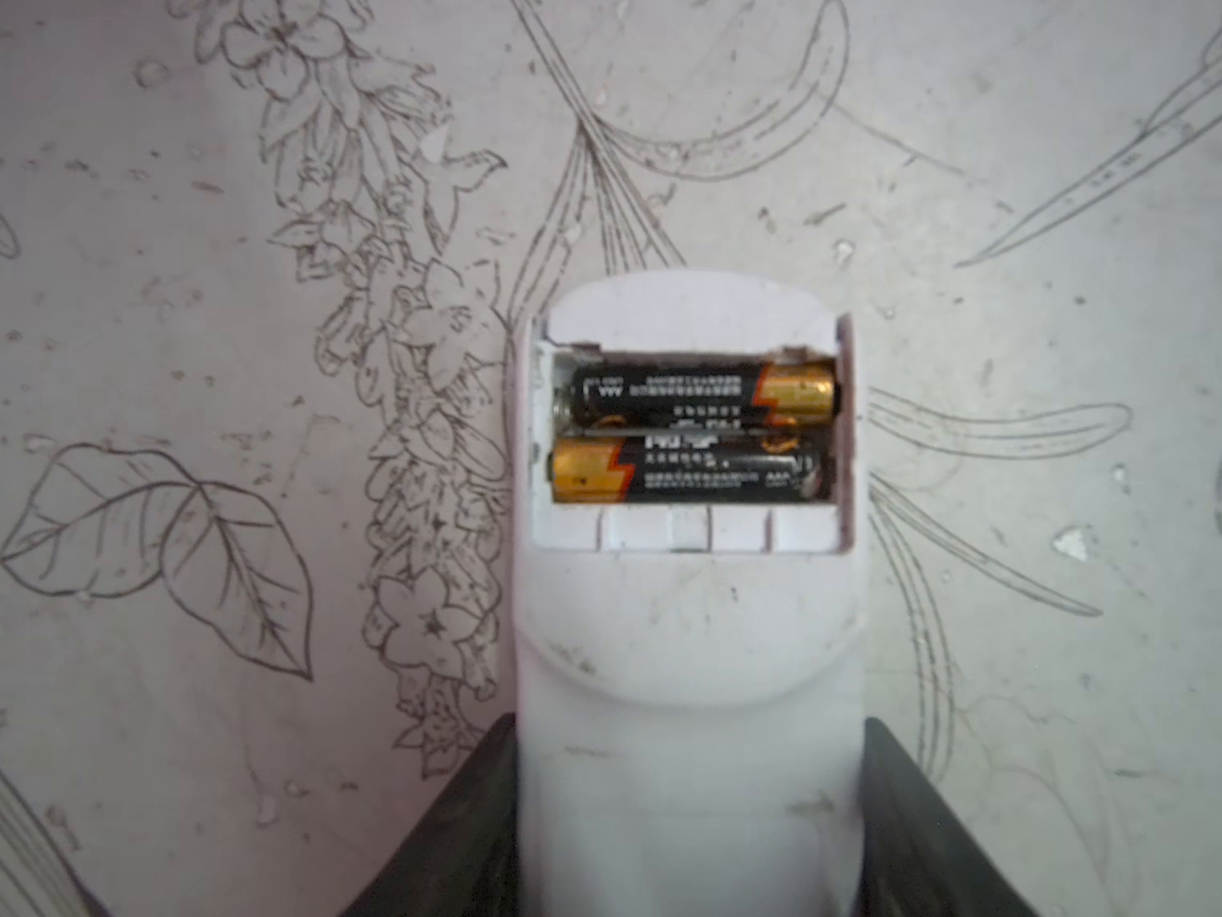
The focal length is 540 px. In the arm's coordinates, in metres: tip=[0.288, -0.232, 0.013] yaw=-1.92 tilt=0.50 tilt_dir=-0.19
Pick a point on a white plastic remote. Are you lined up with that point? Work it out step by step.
White plastic remote: pixel (688, 640)
Going straight down, the gripper lands at: (683, 756)
Offset right in the image ≈ 0.002 m
Offset up in the image ≈ 0.023 m
Image right, in the arm's axes = (cos(yaw), sin(yaw)) = (cos(-1.92), sin(-1.92)) = (-0.342, -0.940)
Image up, in the arm's axes = (-sin(yaw), cos(yaw)) = (0.940, -0.342)
Move = offset right × image right + offset up × image up = 0.002 × (-0.342, -0.940) + 0.023 × (0.940, -0.342) = (0.021, -0.010) m
Goal = tip + move = (0.288, -0.232) + (0.021, -0.010) = (0.309, -0.242) m
Distance to move = √(0.021² + (-0.010)²) = 0.023 m
Lined up (within 0.02 m)? 0.023 ≥ 0.02, so no
